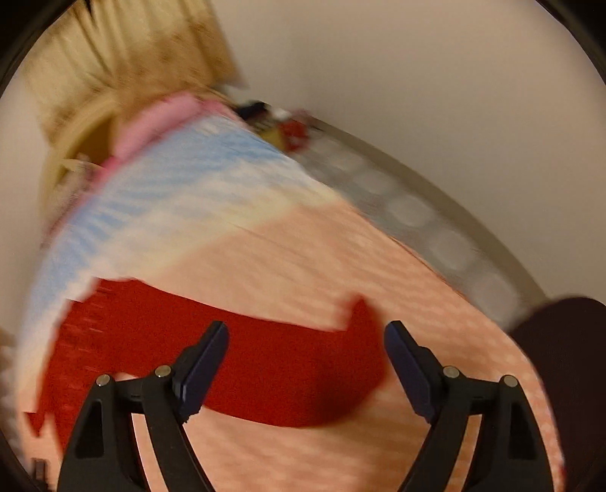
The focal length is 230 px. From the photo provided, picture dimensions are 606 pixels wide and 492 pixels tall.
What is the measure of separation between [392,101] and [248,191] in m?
0.915

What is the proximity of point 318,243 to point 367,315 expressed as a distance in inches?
4.53

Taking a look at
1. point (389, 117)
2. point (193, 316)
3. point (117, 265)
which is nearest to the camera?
point (193, 316)

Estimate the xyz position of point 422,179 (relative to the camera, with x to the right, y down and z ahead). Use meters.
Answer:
(0.582, -0.406, 1.003)

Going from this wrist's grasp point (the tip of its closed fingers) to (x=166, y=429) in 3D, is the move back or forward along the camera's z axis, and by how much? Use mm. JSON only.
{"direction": "back", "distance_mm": 85}

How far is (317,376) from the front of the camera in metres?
0.200

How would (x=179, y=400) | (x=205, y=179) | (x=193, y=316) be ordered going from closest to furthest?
(x=179, y=400)
(x=193, y=316)
(x=205, y=179)

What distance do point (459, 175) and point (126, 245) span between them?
114.4 centimetres

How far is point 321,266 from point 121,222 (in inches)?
21.82

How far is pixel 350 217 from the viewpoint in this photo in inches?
13.13

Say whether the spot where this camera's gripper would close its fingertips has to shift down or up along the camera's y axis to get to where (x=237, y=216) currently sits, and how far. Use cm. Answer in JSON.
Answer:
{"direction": "up", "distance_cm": 10.9}

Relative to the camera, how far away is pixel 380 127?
1.048m

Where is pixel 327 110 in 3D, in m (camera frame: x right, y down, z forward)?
(0.151, -1.060, 1.383)

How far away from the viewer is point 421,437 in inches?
5.55

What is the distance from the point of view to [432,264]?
2.871 ft

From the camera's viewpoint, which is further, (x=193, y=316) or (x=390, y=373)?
(x=193, y=316)

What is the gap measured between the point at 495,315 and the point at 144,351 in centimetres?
106.8

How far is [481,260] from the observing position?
0.818 metres

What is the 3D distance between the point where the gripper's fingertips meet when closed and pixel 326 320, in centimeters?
11.1

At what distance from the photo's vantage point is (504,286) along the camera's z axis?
0.721m

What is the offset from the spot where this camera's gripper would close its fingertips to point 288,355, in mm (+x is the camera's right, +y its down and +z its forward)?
(-19, 57, 89)

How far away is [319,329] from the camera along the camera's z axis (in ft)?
0.757

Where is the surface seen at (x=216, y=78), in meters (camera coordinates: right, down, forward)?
(-0.603, -1.226, 1.115)

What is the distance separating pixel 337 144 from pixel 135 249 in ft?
4.998

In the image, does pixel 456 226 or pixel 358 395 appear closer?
pixel 358 395

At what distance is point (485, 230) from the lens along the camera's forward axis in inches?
30.37

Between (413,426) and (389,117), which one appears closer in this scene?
(413,426)
